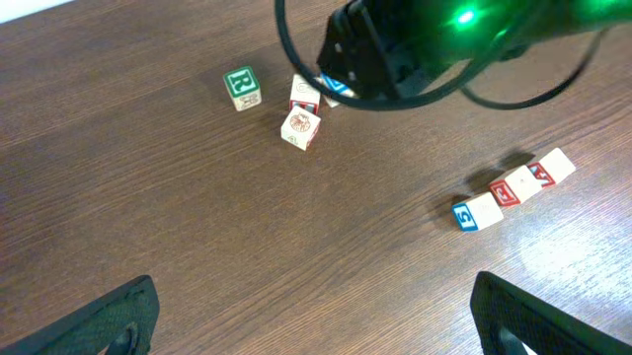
Query: Before I do anything, I need to know how wide the pale block at 299,128 is.
Result: 3.3 centimeters
Query: Work out how far the pale block at 299,128 is from the camera's viewpoint.
Result: 32.2 centimeters
